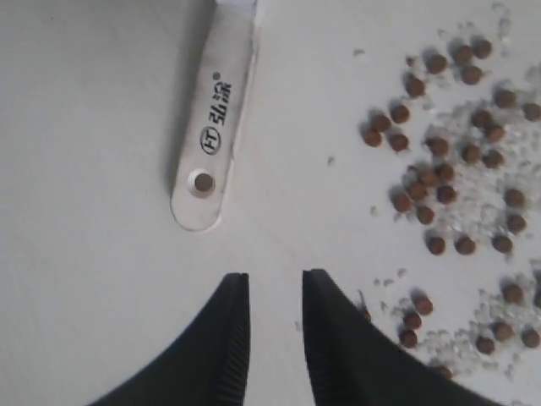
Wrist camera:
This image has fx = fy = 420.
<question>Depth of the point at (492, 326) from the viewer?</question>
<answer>roughly 188 millimeters</answer>
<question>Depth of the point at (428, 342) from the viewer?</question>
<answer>roughly 192 millimeters</answer>
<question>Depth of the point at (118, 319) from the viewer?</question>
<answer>roughly 210 millimeters</answer>
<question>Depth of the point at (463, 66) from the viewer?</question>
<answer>roughly 182 millimeters</answer>
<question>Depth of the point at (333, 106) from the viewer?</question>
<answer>roughly 190 millimeters</answer>
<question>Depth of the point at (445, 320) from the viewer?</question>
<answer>roughly 190 millimeters</answer>
